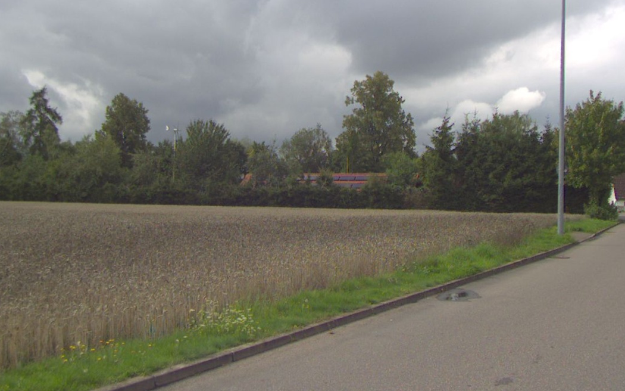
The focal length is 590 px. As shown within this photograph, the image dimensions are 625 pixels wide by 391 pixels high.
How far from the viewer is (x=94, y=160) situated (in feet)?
230

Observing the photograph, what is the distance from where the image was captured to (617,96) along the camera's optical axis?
48.1m

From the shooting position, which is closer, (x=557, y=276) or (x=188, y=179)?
(x=557, y=276)

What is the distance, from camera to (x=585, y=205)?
46.5 m

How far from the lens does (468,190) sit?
5344 cm

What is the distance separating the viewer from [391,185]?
56.1 meters

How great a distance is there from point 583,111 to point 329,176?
2468 centimetres

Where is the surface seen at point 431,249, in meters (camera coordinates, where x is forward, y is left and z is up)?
(15.29, -3.02, -1.32)

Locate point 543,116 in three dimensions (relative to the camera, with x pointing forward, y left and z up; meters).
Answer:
(52.16, -19.63, 6.51)

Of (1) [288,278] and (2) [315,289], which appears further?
(1) [288,278]

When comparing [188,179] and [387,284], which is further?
[188,179]

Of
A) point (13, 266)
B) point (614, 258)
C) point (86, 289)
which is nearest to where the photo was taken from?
point (86, 289)

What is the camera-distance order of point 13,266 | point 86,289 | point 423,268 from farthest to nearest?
point 423,268 > point 13,266 > point 86,289

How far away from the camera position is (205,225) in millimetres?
15499

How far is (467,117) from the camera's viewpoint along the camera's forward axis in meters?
54.4

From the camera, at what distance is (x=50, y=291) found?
7.11 metres

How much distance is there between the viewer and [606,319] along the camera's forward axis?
7.83m

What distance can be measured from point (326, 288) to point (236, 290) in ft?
4.41

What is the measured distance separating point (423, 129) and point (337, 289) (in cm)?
4765

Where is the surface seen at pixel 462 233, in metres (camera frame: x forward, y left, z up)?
(17.48, -4.30, -1.05)

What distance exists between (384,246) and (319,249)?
73.5 inches

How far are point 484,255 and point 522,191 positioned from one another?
1593 inches

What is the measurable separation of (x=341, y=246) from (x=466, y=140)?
44904mm
